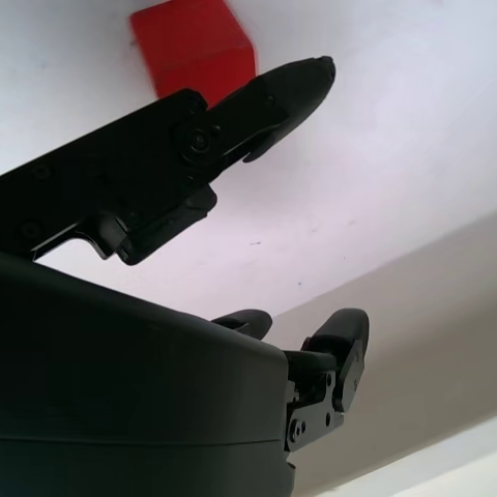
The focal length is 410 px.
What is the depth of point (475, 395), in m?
0.55
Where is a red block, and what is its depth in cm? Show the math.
Location: (189, 42)
Edges: (147, 69), (244, 30)
Apparent size = √((244 - 147)² + (69 - 30)²) = 105 px
Real size ≈ 4.7 cm
Distance = focal length · real size / apparent size = 410 · 4.7 / 105 = 18.4 cm
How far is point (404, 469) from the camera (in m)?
0.48
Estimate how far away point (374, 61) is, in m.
0.26
